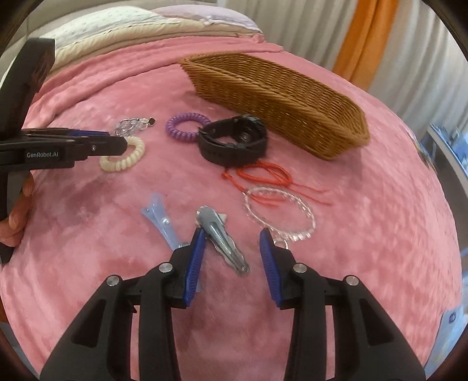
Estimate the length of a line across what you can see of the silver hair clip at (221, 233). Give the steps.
True size ≈ 5.8 cm
Endpoints: (201, 206), (249, 270)
Apparent size = sqrt((249 - 201)^2 + (270 - 206)^2) = 80 px
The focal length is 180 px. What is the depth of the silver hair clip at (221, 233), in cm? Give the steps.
Depth = focal length * true size / apparent size = 180 * 5.8 / 80 = 13.1 cm
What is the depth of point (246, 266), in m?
0.117
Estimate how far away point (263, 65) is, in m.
0.302
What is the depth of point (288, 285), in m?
0.066
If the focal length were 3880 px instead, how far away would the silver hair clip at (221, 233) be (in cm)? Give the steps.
Depth = focal length * true size / apparent size = 3880 * 5.8 / 80 = 281.3 cm
